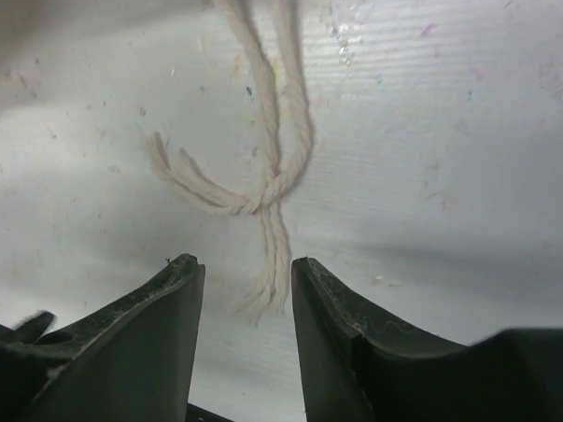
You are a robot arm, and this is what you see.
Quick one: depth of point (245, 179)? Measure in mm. 220 millimeters
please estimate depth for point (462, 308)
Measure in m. 0.192 meters
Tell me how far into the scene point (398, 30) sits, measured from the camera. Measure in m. 0.177 meters
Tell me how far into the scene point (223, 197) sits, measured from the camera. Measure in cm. 22.8 centimeters
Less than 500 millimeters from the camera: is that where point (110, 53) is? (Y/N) Y
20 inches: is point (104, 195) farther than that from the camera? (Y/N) N
